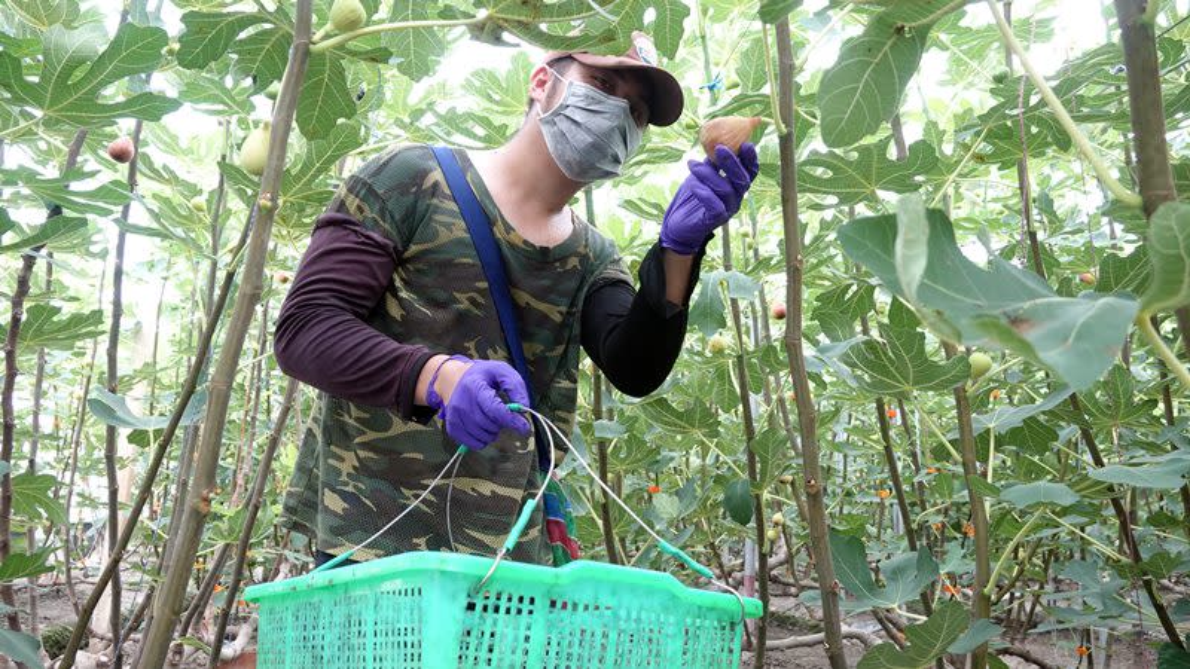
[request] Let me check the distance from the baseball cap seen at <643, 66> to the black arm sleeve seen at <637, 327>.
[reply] 0.41 m
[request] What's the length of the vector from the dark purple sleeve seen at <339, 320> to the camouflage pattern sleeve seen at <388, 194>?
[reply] 0.22 m
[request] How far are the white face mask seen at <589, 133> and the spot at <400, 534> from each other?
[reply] 0.68 m
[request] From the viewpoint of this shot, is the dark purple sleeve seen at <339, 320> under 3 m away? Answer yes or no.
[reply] yes
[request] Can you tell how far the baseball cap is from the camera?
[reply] 2.41 m
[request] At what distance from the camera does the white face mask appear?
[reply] 2.40 m
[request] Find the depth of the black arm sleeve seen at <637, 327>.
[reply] 2.36 m
